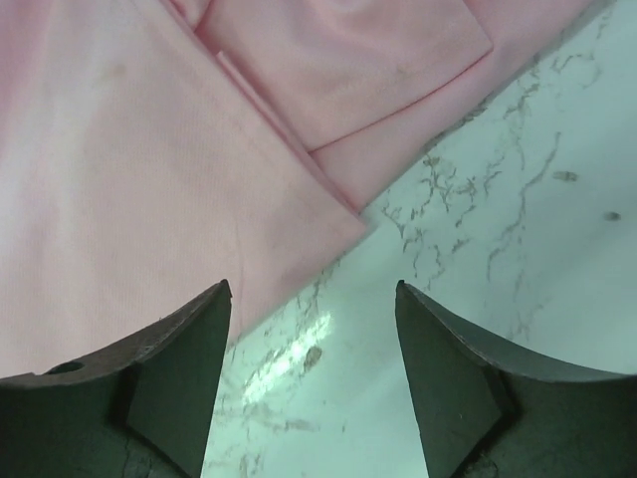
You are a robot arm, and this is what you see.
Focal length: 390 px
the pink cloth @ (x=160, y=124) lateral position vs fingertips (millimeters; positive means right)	-68
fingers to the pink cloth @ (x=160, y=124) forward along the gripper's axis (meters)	0.07
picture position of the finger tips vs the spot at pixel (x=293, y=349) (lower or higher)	higher
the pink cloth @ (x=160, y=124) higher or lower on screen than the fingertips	higher
